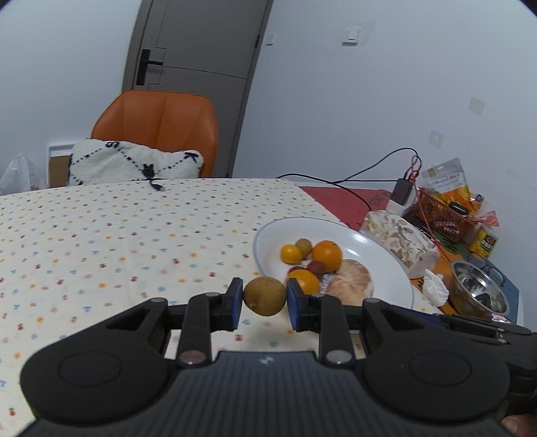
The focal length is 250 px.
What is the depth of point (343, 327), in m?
0.077
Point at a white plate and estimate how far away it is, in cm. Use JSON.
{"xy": [383, 274], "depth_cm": 30.6}
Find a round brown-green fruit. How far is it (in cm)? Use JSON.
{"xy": [264, 296], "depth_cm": 13.3}
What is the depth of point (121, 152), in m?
0.664
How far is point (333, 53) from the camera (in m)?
0.965
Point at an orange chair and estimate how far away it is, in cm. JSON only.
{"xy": [158, 131], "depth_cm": 79.8}
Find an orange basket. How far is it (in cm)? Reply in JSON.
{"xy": [443, 212], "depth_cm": 57.9}
